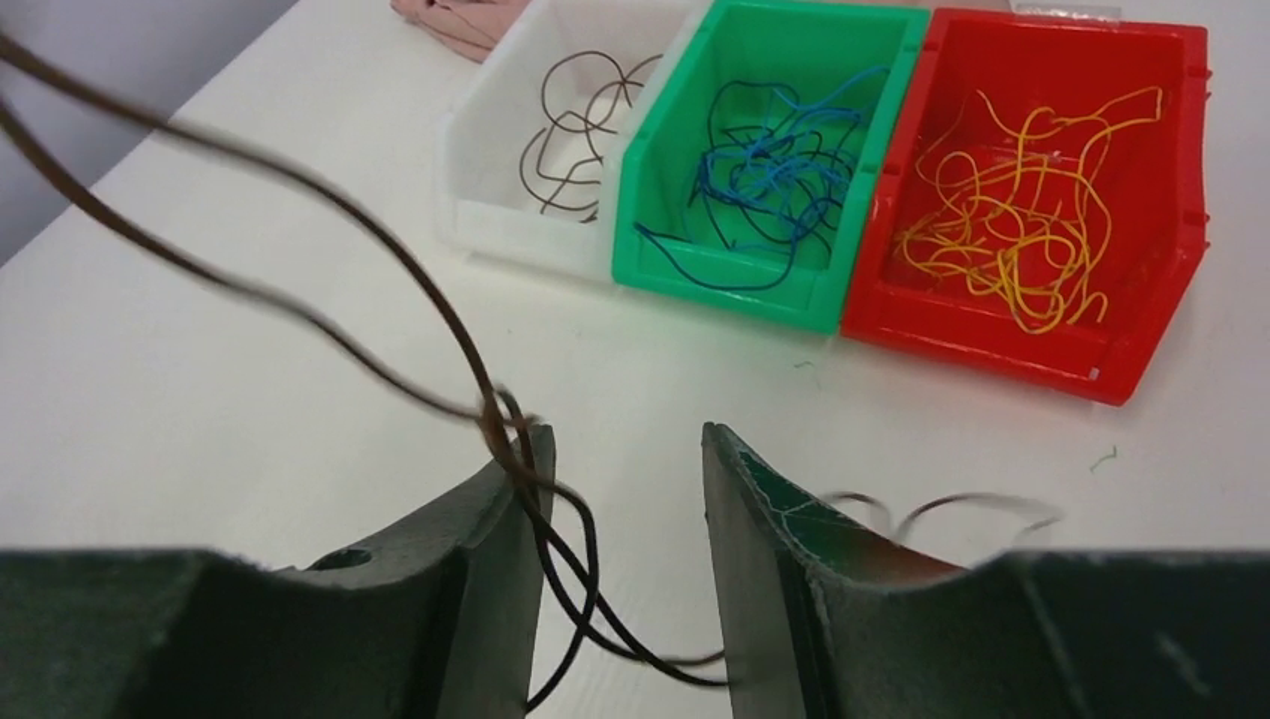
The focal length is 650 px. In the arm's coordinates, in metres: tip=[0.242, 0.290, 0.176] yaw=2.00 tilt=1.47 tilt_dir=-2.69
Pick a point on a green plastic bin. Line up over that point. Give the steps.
Green plastic bin: pixel (769, 41)
Going straight down, the gripper lands at: (703, 600)
Gap right in the picture ≈ 0.065 m
Gap up in the picture ≈ 0.299 m
Picture right, in the arm's axes = (cos(yaw), sin(yaw)) = (cos(2.00), sin(2.00)) = (-0.416, 0.909)
Picture up, in the arm's axes = (-sin(yaw), cos(yaw)) = (-0.909, -0.416)
Move = gap right * picture right + gap up * picture up = 0.065 * (-0.416, 0.909) + 0.299 * (-0.909, -0.416) = (-0.299, -0.065) m
New position = tip + move = (0.242, 0.290) + (-0.299, -0.065) = (-0.057, 0.225) m
Distance to move = sqrt((-0.299)^2 + (-0.065)^2) = 0.306 m
Lined up before moving (within 0.02 m)? 0.306 >= 0.02, so no
